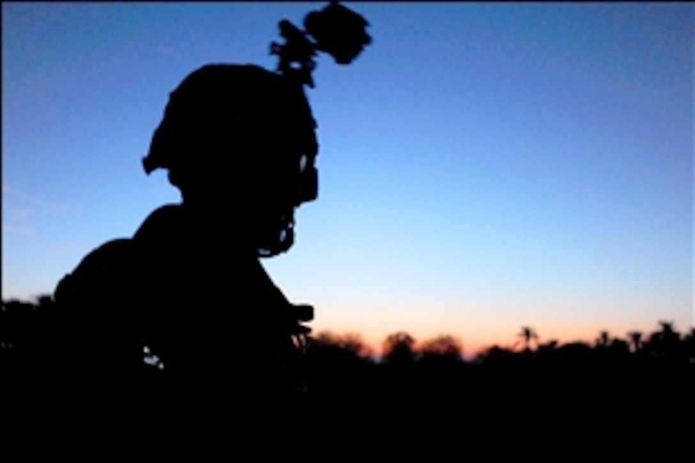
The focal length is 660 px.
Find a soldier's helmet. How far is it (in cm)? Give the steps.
Pixel: (241, 144)
Endpoints: (181, 82), (299, 204)
Size in the image = √((299 − 181)² + (204 − 82)²) = 170 px
Physical size ≈ 26.0 cm
Depth = focal length × physical size / size in the image = 660 × 26.0 / 170 = 100.9 cm
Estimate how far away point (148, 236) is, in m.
0.92
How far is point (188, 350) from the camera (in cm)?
90.7
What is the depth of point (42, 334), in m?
0.81
